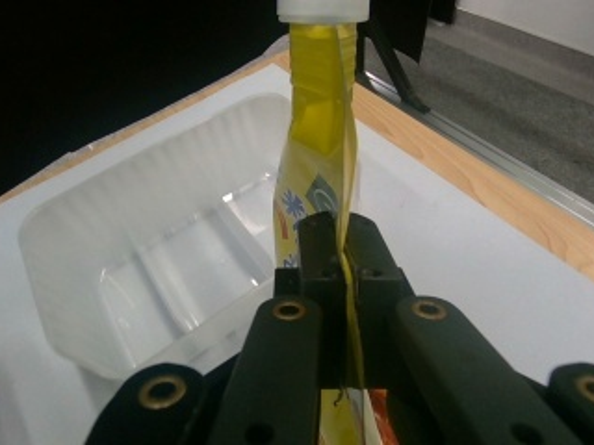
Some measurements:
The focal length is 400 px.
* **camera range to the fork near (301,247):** No fork in view
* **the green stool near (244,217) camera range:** Can't see any green stool
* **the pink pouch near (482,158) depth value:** Not in view
